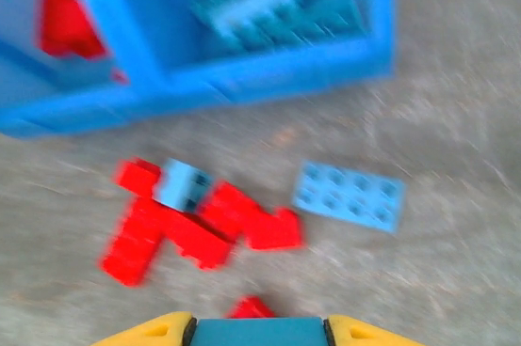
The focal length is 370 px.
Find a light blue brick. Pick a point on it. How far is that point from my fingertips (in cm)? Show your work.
Where the fingertips would meet: at (264, 333), depth ≈ 9.3 cm
Light blue brick: at (358, 197), depth ≈ 23.0 cm
Ahead = object depth - fingertip depth = 23.0 - 9.3 = 13.7 cm
Right of the fingertips ≈ 5.9 cm
Down from the fingertips ≈ -3.4 cm
Total distance = √(ahead² + right² + down²) = √(13.7² + 5.9² + (-3.4)²) = 15.3 cm
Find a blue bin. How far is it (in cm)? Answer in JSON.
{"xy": [25, 92], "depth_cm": 30.9}
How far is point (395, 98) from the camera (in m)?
0.254
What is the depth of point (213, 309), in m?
0.265
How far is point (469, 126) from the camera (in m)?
0.237
